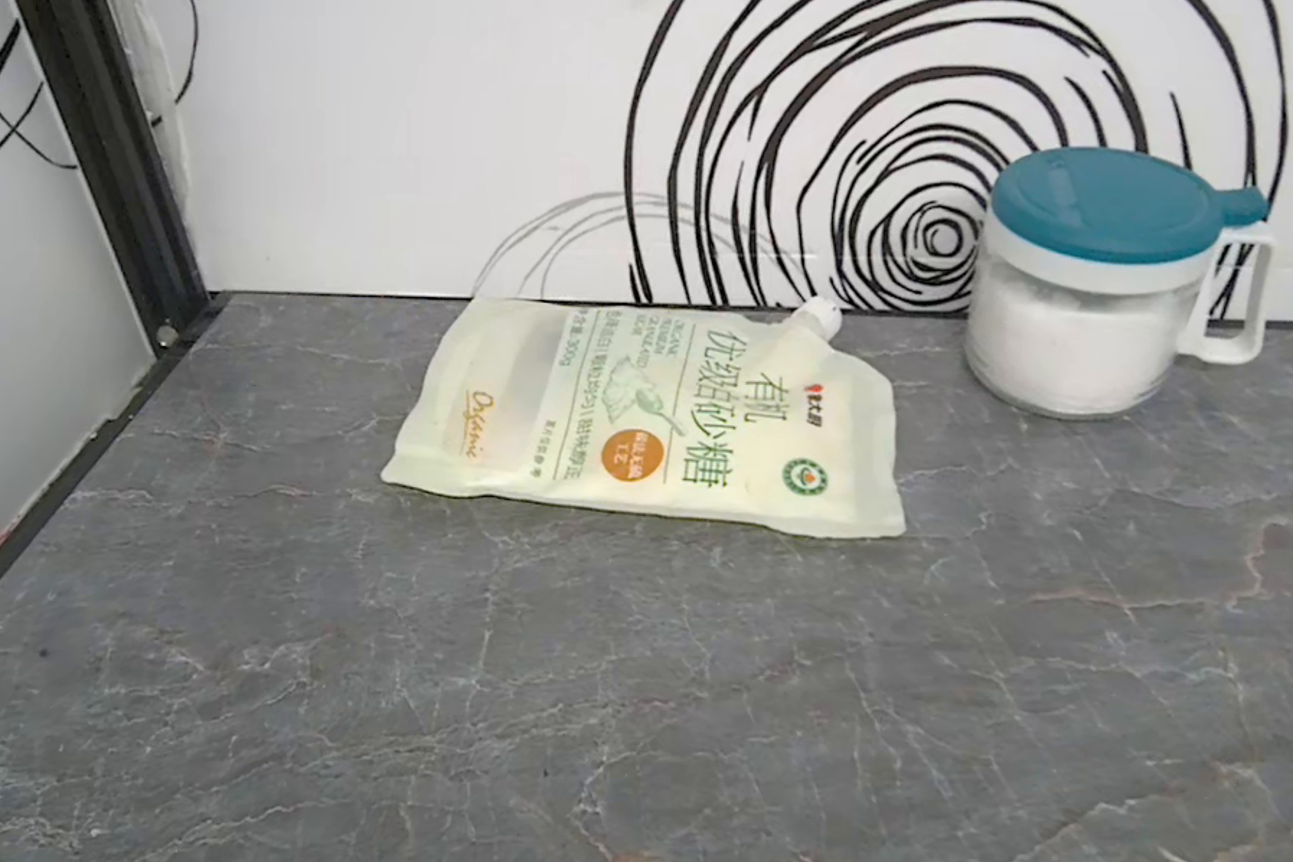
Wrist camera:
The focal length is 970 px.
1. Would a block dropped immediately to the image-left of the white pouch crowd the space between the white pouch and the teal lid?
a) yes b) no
b)
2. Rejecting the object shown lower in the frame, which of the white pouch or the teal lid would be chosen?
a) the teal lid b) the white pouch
a)
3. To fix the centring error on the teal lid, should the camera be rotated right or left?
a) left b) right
b)
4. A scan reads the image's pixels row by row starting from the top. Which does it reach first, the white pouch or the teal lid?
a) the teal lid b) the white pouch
a)
